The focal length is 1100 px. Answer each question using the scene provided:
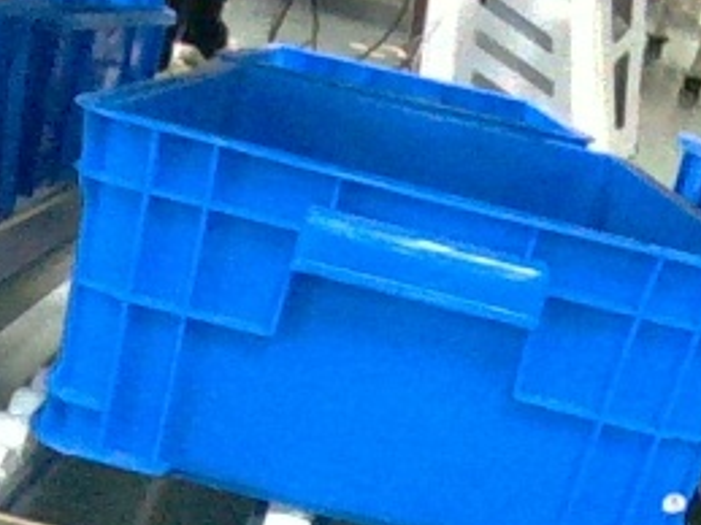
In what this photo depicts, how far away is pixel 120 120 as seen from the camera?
18.05 inches

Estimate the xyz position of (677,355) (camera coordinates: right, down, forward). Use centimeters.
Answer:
(14.1, 4.1, 47.7)

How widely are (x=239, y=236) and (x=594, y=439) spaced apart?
0.595ft

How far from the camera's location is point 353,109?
87.8 cm

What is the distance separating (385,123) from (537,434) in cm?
43.7

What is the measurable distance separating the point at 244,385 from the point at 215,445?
0.035 metres

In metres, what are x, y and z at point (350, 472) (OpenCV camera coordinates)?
(0.000, 0.098, 0.504)

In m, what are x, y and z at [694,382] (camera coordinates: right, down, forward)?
(0.150, 0.053, 0.481)

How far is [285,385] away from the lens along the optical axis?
0.490 m

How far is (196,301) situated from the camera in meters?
0.479

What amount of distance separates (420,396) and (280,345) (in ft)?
0.219

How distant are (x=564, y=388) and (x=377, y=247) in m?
0.108

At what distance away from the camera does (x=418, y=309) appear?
0.473m

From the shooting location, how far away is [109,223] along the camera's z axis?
18.72 inches

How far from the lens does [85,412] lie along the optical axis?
49.9 centimetres

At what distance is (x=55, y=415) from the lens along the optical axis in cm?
50.2

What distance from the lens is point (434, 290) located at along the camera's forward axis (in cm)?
45.3
